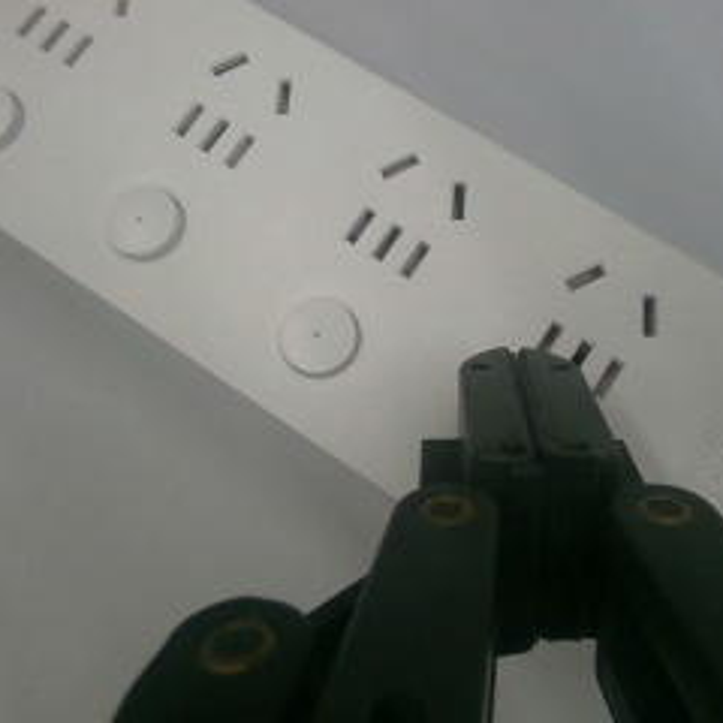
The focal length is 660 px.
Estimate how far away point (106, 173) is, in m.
0.130
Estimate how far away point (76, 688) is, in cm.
14.1
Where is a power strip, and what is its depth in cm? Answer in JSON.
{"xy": [308, 227], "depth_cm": 12.7}
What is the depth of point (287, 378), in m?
0.121
